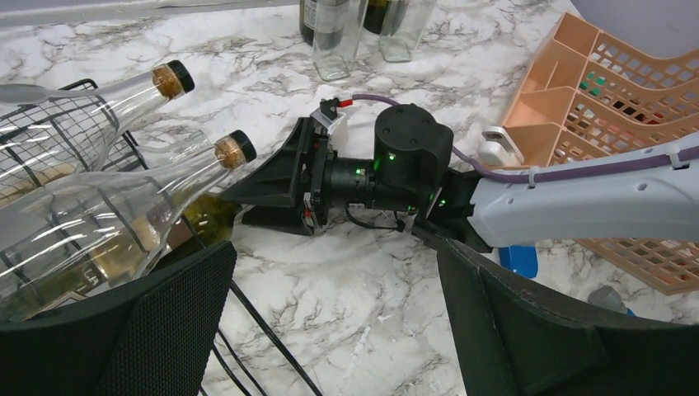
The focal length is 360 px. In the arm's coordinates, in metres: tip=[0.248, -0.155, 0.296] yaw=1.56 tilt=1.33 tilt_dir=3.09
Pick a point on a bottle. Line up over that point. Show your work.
Bottle: pixel (83, 243)
Where the gripper would land: (301, 329)
Error right in the picture ≈ -0.160 m
Error up in the picture ≈ 0.035 m
Picture right, in the arm's axes = (cos(yaw), sin(yaw)) = (cos(1.56), sin(1.56)) = (0.011, 1.000)
Picture up, in the arm's axes = (-sin(yaw), cos(yaw)) = (-1.000, 0.011)
Move = error right * picture right + error up * picture up = -0.160 * (0.011, 1.000) + 0.035 * (-1.000, 0.011) = (-0.037, -0.160) m
Goal = tip + move = (0.248, -0.155) + (-0.037, -0.160) = (0.211, -0.315) m
Distance to move = sqrt((-0.037)^2 + (-0.160)^2) = 0.164 m
Lined up already (within 0.02 m)? 0.164 >= 0.02, so no
